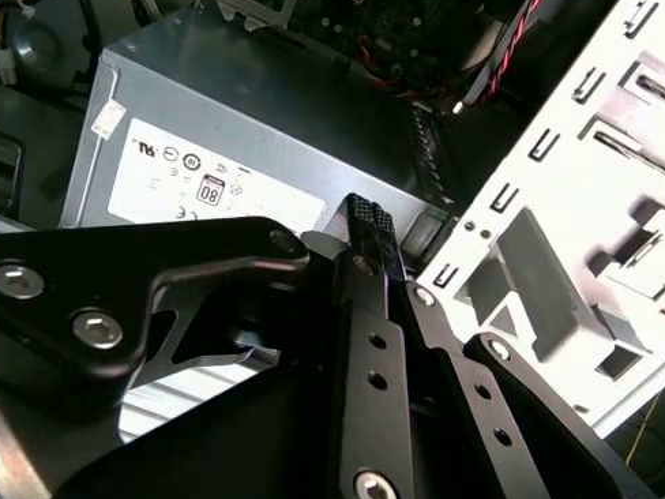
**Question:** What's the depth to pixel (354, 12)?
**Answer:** Roughly 0.304 m.

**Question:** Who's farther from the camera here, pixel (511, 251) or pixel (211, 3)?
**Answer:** Pixel (511, 251).

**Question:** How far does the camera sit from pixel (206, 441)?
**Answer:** Roughly 0.069 m.

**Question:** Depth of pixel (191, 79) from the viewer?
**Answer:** Roughly 0.199 m.

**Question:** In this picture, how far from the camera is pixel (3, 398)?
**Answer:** Roughly 0.068 m.

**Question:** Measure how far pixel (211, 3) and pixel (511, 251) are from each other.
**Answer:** Roughly 0.235 m.

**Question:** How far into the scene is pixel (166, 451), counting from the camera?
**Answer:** Roughly 0.065 m.

